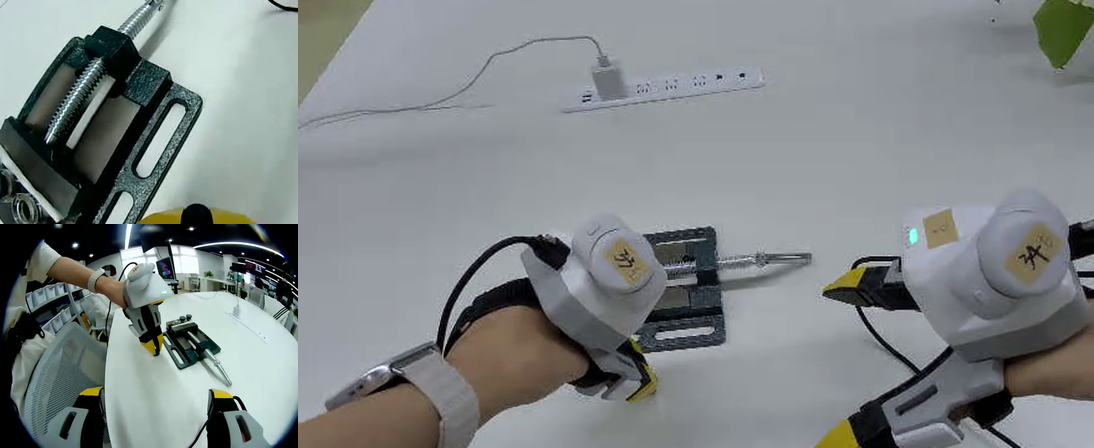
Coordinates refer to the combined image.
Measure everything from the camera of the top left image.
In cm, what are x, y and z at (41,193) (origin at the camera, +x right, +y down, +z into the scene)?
(-6.2, 4.3, 9.6)

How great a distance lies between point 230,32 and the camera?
0.541ft

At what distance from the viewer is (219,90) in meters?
0.148

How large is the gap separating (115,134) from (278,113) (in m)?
0.120

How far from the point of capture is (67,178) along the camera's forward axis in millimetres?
99

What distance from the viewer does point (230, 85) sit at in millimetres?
148

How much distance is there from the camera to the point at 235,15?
0.563 feet

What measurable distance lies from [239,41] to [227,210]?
14.0 centimetres

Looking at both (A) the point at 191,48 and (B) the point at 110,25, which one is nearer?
(A) the point at 191,48

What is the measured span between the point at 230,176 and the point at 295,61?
0.399 ft

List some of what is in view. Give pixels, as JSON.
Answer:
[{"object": "glass vial", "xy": [26, 208]}]

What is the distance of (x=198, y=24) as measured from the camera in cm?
17.2

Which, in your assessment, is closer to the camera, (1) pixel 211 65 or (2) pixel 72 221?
(2) pixel 72 221

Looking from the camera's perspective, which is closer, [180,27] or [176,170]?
[176,170]

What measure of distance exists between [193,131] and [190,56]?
6.3 cm

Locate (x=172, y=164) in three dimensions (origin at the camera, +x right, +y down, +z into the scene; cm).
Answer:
(1.6, 3.6, 13.5)

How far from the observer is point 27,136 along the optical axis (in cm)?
11.3

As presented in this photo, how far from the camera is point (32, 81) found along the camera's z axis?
0.180 m
